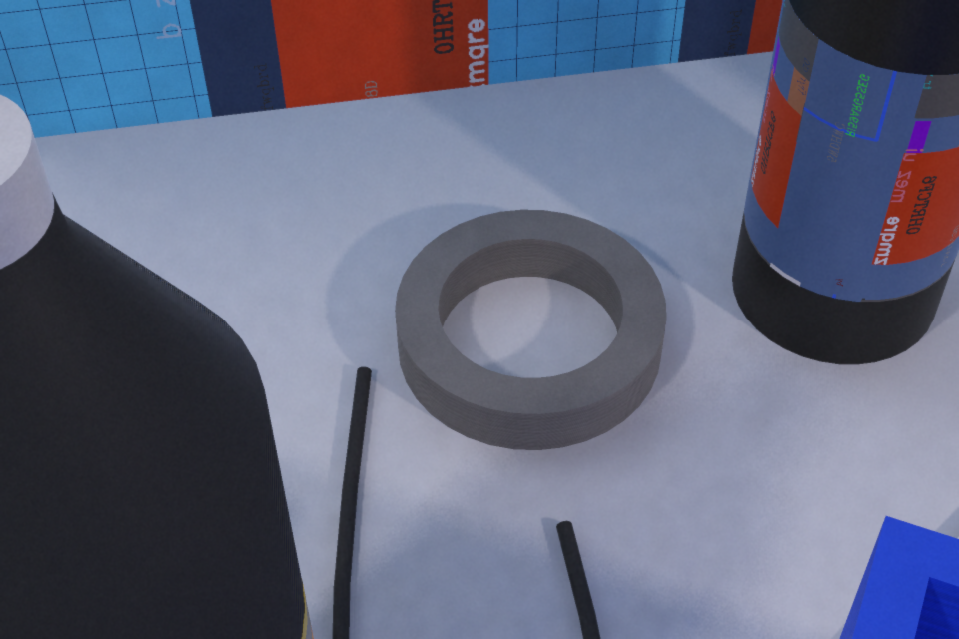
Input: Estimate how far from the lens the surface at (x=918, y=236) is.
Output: Approximately 55 cm.
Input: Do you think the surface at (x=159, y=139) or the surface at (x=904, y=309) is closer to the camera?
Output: The surface at (x=904, y=309).
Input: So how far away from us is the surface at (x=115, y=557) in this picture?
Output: Approximately 27 cm.
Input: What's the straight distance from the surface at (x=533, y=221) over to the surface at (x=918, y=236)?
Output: Approximately 16 cm.
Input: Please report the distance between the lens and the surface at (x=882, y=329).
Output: Approximately 59 cm.
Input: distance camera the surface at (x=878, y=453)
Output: Approximately 57 cm.
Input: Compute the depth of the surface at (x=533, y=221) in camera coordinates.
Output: Approximately 62 cm.
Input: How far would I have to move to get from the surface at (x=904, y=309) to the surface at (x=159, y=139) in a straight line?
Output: Approximately 35 cm.
